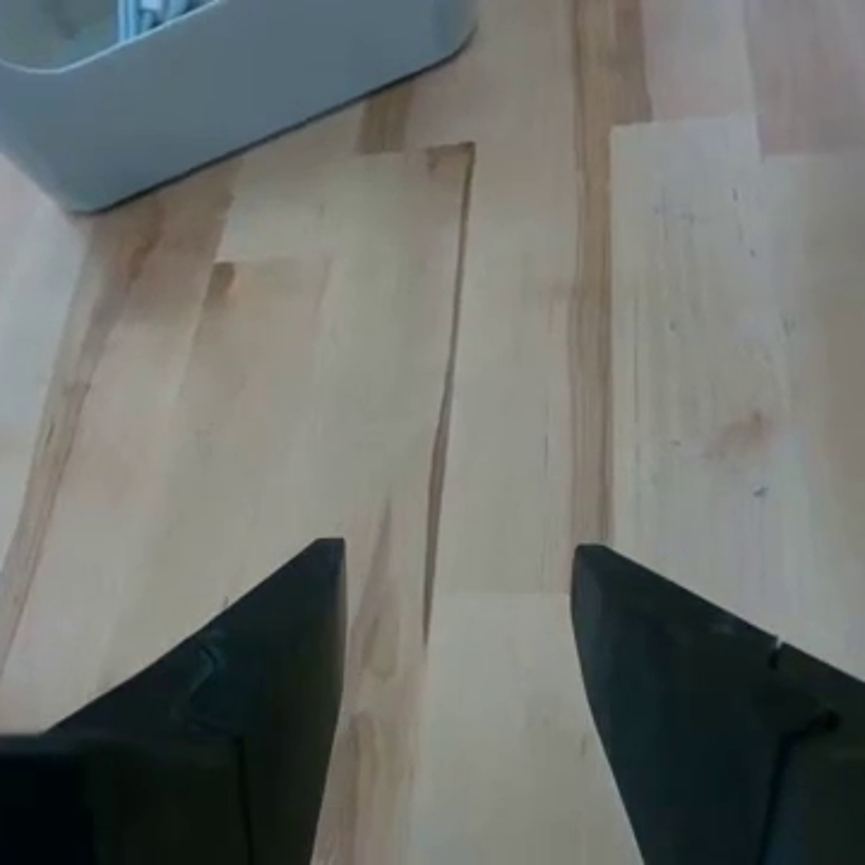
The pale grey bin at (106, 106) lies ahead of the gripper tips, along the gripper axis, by 7 inches.
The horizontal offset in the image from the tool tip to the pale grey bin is 4 inches to the left.
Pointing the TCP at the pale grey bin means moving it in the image up.
